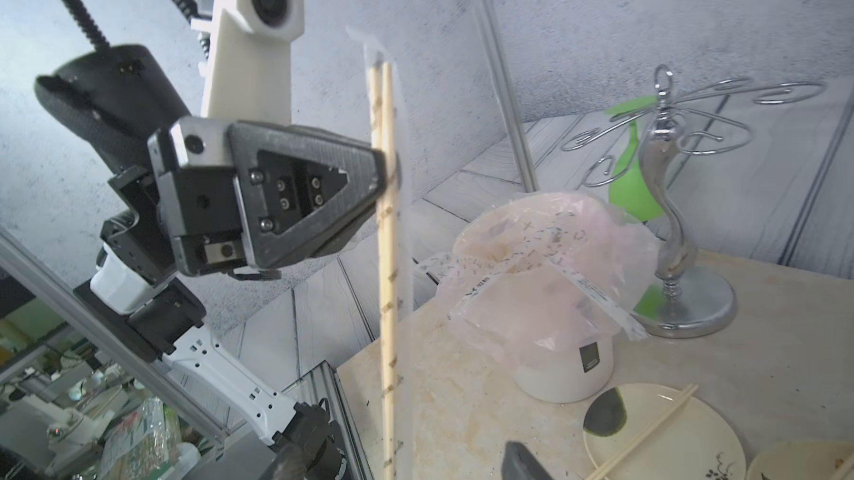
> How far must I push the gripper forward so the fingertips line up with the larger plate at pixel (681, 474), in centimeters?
Around 16 cm to go.
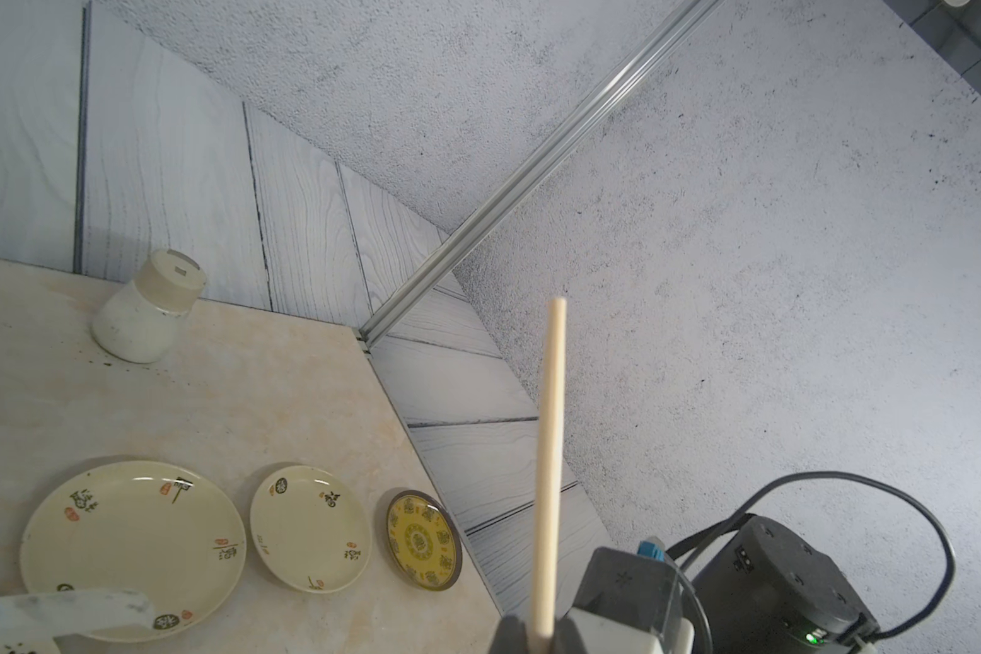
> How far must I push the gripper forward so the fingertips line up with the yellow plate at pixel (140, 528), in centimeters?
Around 21 cm to go.
